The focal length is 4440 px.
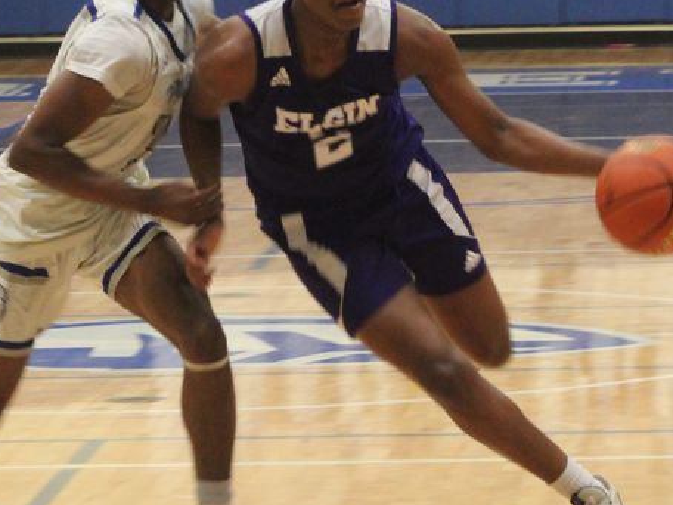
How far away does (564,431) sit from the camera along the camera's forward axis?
11281mm

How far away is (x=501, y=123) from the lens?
9245 millimetres

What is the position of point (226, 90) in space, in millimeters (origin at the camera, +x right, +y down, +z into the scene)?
(-226, -332, 9100)

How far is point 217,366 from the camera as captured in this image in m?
9.15

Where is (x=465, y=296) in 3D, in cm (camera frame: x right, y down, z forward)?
(28, 9, 951)

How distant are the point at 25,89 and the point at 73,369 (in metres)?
15.5

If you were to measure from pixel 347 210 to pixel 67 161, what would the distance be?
719 mm

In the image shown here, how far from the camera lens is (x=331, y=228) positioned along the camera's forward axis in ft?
30.3

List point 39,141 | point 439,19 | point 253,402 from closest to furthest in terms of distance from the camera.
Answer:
point 39,141
point 253,402
point 439,19

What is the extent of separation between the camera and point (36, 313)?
928cm

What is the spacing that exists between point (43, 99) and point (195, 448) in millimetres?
846

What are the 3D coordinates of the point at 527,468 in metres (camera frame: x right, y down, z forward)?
(0.39, 0.44, 9.07)

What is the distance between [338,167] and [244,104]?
0.24m

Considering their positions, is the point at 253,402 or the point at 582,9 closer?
the point at 253,402

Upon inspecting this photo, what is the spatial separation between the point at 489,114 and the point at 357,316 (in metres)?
0.52

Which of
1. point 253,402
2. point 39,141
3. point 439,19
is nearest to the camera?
point 39,141

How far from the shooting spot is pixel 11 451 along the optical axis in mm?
11202

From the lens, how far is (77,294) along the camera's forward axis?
1570 centimetres

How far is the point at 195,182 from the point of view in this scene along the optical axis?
8992mm

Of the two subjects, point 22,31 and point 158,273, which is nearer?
point 158,273

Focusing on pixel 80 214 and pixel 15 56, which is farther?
pixel 15 56

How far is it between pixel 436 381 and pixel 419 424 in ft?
8.85

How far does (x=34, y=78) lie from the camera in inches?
1172
